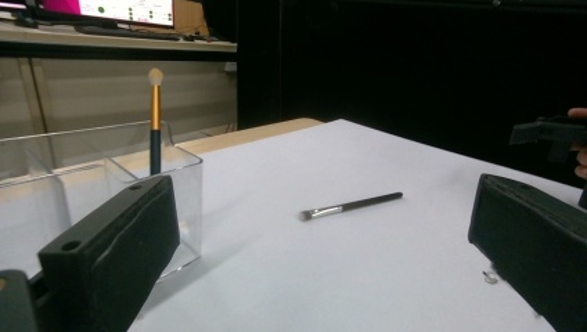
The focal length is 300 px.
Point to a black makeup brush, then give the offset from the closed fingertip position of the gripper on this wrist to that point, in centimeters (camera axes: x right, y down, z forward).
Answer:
(352, 205), offset (5.8, 4.0, 23.4)

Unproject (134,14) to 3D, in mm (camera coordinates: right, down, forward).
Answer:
(-835, -799, 1572)

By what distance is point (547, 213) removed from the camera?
65 mm

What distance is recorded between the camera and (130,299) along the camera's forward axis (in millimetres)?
63

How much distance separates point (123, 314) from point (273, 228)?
23.7cm

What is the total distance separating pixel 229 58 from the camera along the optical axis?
1342mm

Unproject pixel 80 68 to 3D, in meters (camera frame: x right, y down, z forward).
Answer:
(-0.872, -0.400, 1.223)

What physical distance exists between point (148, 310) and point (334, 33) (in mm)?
1433

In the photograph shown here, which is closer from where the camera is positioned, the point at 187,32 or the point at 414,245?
the point at 414,245

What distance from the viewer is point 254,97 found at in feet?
4.96

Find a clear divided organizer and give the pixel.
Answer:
(83, 180)

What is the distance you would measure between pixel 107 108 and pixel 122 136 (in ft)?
4.51

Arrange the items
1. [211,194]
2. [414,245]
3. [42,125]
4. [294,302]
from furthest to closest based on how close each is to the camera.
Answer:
[42,125], [211,194], [414,245], [294,302]

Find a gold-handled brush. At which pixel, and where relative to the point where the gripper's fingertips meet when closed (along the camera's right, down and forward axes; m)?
[155, 116], offset (-0.113, -0.043, 0.111)

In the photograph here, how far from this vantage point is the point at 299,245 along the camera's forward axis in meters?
0.28

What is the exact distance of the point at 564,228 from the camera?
0.06m

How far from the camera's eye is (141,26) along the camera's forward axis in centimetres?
162.4

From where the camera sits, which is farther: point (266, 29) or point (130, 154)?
point (266, 29)

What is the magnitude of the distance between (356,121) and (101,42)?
44.59 inches

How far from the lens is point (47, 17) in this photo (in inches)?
51.60
